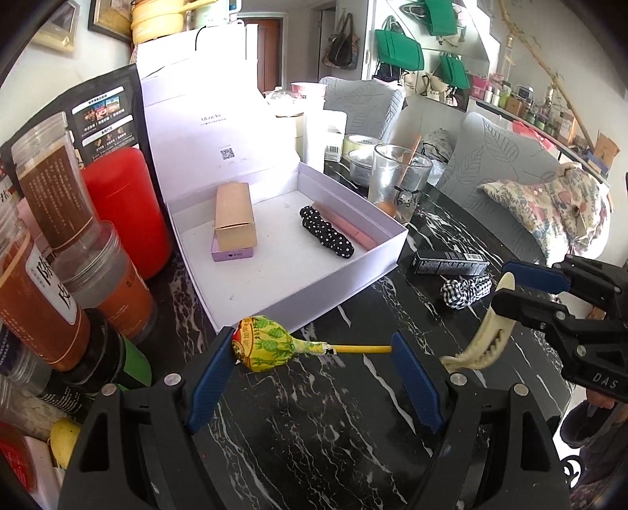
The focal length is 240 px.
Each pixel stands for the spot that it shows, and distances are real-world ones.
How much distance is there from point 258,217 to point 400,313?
0.772 feet

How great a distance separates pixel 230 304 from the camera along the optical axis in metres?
0.239

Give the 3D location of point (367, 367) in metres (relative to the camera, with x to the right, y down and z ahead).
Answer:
(0.050, 0.093, 0.202)

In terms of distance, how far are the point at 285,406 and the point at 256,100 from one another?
470 millimetres

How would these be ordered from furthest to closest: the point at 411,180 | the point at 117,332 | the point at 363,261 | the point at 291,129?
the point at 291,129 → the point at 411,180 → the point at 363,261 → the point at 117,332

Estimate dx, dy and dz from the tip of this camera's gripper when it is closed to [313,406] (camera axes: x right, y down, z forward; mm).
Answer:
(1, 82, 46)

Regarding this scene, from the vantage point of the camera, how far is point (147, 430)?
0.138 m

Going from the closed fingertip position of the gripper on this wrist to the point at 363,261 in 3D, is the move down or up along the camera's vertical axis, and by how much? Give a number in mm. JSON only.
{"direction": "up", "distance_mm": 39}

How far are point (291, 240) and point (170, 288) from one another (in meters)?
0.165

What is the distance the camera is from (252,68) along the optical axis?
340mm

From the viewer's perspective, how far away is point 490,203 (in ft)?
1.588

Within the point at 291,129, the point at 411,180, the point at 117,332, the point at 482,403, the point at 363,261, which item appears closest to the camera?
the point at 482,403

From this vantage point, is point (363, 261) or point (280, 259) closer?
point (363, 261)

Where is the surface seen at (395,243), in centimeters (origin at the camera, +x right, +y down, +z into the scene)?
(8.9, -2.4, 24.9)

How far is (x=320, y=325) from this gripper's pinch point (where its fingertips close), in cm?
10.4

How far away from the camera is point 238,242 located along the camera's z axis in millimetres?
262

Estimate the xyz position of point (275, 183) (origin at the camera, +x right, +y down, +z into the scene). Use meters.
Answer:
(-0.060, -0.131, 0.367)

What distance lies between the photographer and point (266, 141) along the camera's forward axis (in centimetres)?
34.9

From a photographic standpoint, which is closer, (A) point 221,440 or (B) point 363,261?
(A) point 221,440

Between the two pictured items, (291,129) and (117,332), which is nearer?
(117,332)

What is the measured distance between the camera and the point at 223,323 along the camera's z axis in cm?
22.3

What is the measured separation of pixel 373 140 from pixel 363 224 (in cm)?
35.2

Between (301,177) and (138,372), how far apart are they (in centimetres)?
35.3

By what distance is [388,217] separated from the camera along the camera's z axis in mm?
271

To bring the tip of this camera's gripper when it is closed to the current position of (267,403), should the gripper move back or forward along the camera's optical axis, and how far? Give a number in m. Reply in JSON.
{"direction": "forward", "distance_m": 0.045}

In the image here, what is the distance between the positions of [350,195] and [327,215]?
47mm

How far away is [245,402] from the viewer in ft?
0.571
